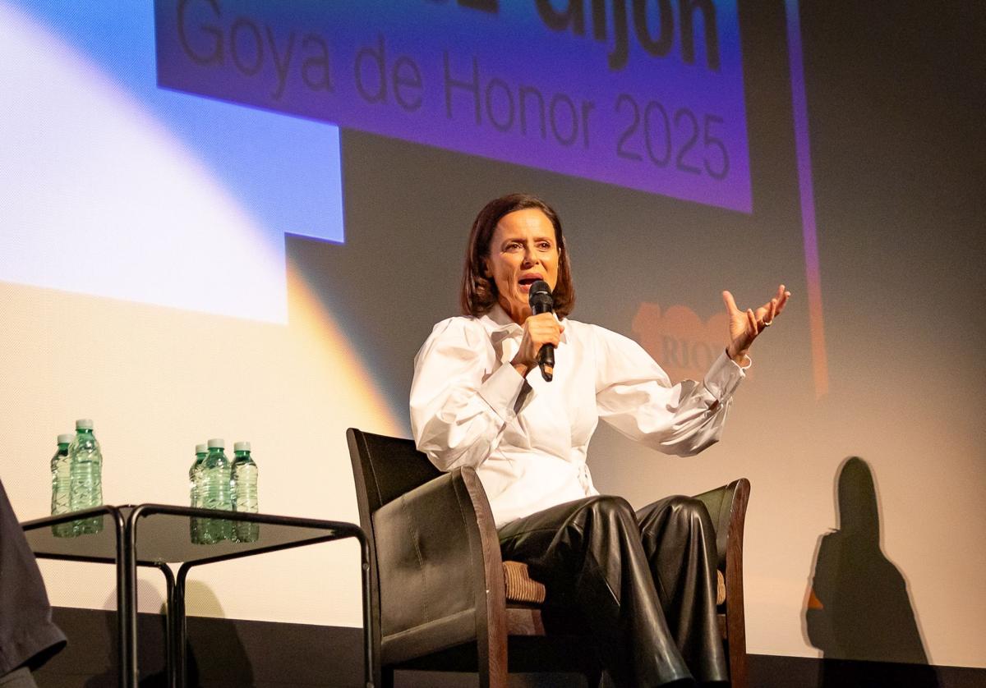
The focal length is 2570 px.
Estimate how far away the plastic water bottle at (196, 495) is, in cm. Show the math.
Opposite edges: (199, 443), (193, 542)
True span ≈ 19.3 cm
Span in the image = √((199 − 193)² + (542 − 443)²) = 99 px
Depth = focal length × true span / span in the image = 2570 × 19.3 / 99 = 501.0 cm
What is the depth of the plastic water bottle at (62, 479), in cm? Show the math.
Opposite edges: (62, 434), (61, 537)
True span ≈ 19.5 cm
Span in the image = √((62 − 61)² + (537 − 434)²) = 103 px
Depth = focal length × true span / span in the image = 2570 × 19.5 / 103 = 486.6 cm
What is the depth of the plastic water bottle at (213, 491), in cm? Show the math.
Opposite edges: (212, 439), (217, 543)
True span ≈ 20.3 cm
Span in the image = √((217 − 212)² + (543 − 439)²) = 104 px
Depth = focal length × true span / span in the image = 2570 × 20.3 / 104 = 501.6 cm
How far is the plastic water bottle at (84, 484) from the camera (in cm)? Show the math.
Opposite edges: (85, 419), (86, 534)
True span ≈ 21.9 cm
Span in the image = √((86 − 85)² + (534 − 419)²) = 115 px
Depth = focal length × true span / span in the image = 2570 × 21.9 / 115 = 489.4 cm
